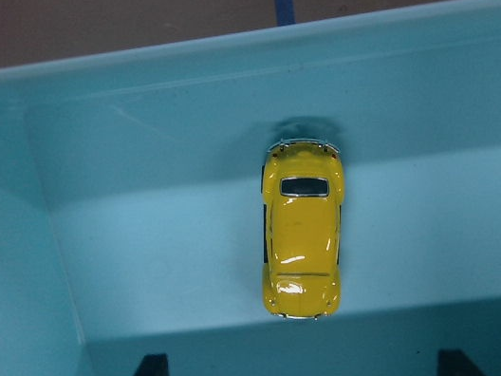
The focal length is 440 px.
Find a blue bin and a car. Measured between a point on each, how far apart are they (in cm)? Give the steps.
Blue bin: at (112, 199), depth ≈ 27.3 cm
Car: at (302, 173), depth ≈ 23.3 cm
Difference in the image plane ≈ 11.5 cm
Depth difference = 27.3 - 23.3 = 4.0 cm
Total distance = √(difference in the image plane² + depth difference²) = √(11.5² + 4.0²) = 12.2 cm
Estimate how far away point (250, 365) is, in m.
0.296
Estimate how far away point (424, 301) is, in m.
0.277
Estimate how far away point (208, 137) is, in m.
0.259
